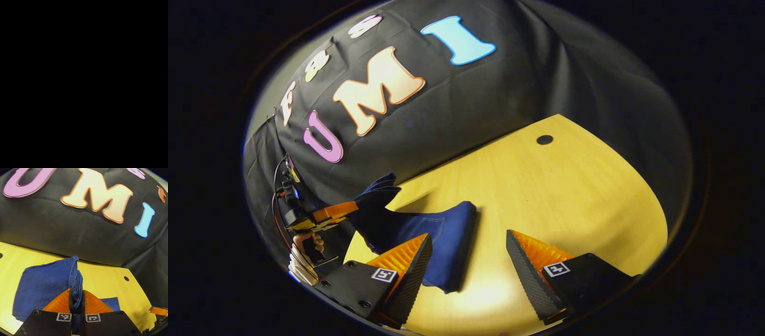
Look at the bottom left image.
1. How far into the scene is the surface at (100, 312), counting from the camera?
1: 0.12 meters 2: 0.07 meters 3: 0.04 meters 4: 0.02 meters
2: 0.07 meters
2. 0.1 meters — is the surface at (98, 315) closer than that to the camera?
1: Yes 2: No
1: Yes
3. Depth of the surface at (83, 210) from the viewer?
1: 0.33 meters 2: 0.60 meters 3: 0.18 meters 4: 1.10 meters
1: 0.33 meters
